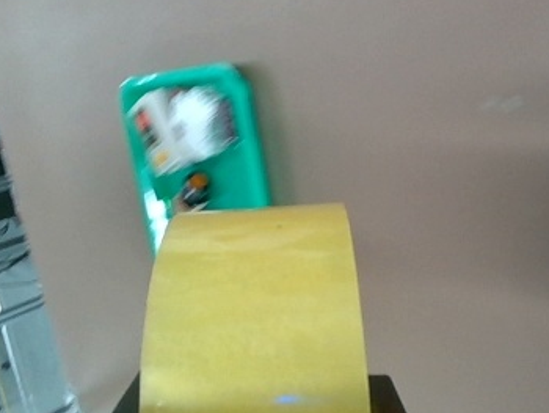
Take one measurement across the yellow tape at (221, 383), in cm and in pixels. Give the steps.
True span ≈ 4.8 cm
Edges: (142, 386), (366, 380)
Span in pixels = sqrt((366 - 142)^2 + (386 - 380)^2) = 224 px
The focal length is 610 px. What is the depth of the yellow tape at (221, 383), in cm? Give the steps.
Depth = focal length * true span / span in pixels = 610 * 4.8 / 224 = 13.1 cm
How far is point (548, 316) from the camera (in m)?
0.529
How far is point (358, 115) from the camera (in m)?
0.613
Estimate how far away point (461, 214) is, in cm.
56.2
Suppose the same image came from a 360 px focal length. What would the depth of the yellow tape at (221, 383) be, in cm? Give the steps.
Depth = focal length * true span / span in pixels = 360 * 4.8 / 224 = 7.7 cm
